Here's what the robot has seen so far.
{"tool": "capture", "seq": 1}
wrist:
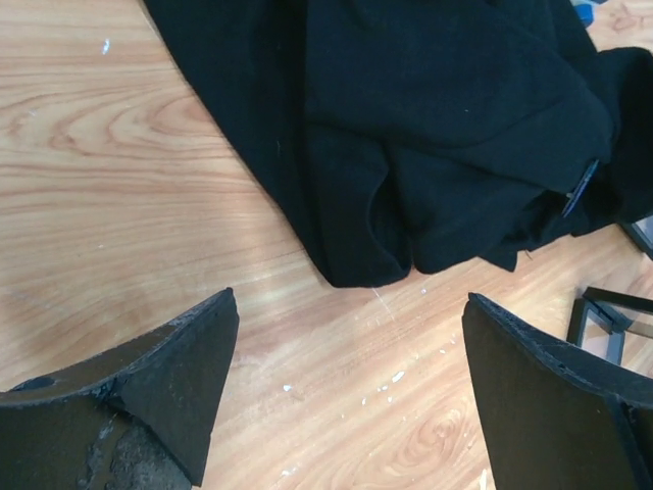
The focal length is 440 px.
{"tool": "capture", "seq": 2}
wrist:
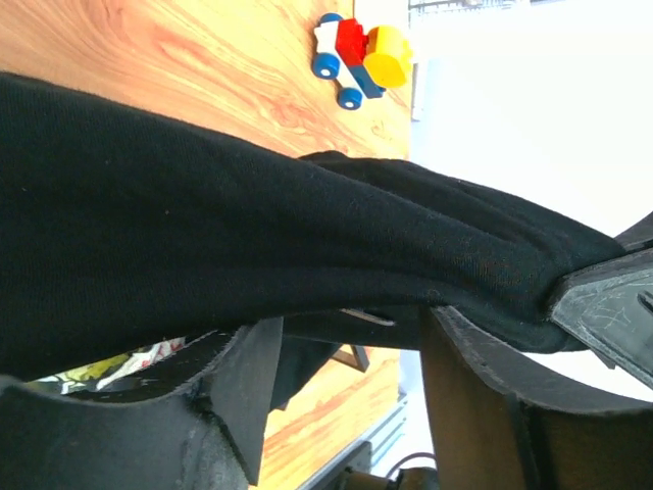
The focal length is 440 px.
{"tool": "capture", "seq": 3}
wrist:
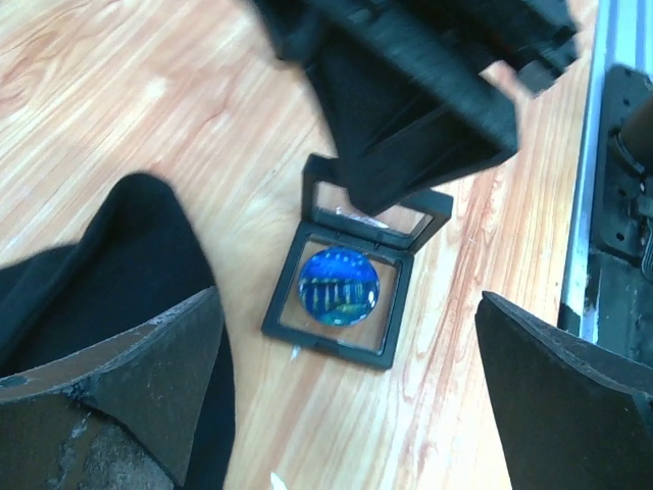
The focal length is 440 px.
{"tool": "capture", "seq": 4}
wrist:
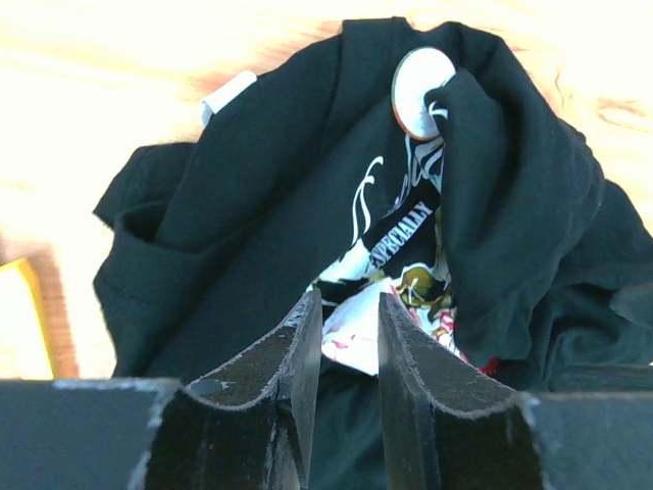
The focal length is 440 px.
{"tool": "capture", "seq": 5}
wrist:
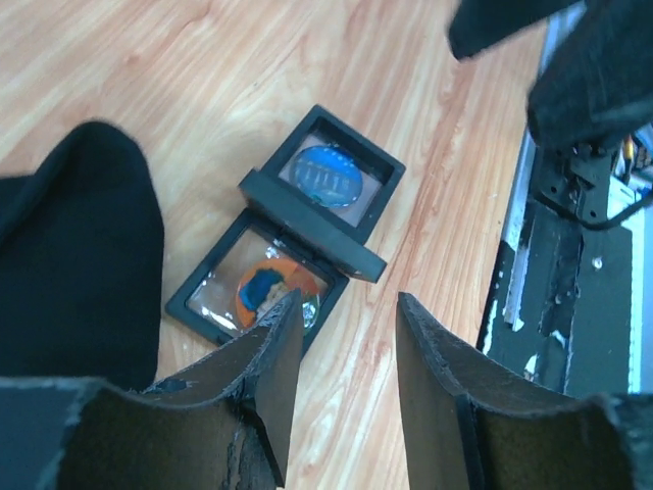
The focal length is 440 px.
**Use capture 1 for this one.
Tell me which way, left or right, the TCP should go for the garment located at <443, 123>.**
right

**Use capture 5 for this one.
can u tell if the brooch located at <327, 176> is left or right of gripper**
left

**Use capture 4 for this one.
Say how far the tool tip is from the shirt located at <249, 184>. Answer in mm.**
72

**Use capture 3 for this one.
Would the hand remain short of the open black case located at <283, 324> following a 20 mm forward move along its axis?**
Yes

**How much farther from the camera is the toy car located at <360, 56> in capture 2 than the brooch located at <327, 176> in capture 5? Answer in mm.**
184

